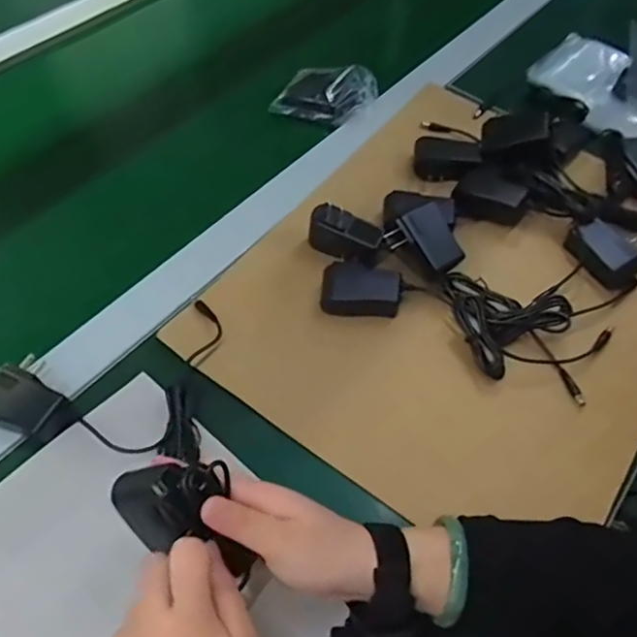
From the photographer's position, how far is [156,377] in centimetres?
53.0

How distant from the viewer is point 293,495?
0.391 metres

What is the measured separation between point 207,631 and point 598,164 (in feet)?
1.942

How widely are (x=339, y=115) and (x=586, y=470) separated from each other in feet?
1.574

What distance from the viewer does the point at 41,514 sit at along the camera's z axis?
449mm

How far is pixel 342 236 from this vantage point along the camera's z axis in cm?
57.4

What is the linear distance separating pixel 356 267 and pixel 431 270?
72 millimetres

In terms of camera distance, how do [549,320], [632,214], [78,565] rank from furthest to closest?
[632,214]
[549,320]
[78,565]

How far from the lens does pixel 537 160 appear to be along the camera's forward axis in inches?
25.26

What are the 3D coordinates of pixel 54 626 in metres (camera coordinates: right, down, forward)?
(-0.178, 0.208, 0.421)

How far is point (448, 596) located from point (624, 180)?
19.05 inches

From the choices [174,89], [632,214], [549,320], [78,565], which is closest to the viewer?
[78,565]

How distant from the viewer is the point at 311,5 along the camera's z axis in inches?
56.31

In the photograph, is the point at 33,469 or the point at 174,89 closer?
the point at 33,469

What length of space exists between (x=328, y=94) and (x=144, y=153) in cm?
23.5

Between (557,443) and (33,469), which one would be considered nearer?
(33,469)

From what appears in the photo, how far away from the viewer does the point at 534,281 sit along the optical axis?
610 millimetres

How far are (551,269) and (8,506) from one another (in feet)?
1.695

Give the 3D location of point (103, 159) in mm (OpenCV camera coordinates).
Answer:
(-266, -198, 764)

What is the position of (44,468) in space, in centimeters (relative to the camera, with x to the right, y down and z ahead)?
(-20.4, 11.2, 46.3)

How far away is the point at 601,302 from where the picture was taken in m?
0.598

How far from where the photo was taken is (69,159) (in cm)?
76.6

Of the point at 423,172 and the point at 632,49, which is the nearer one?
the point at 423,172
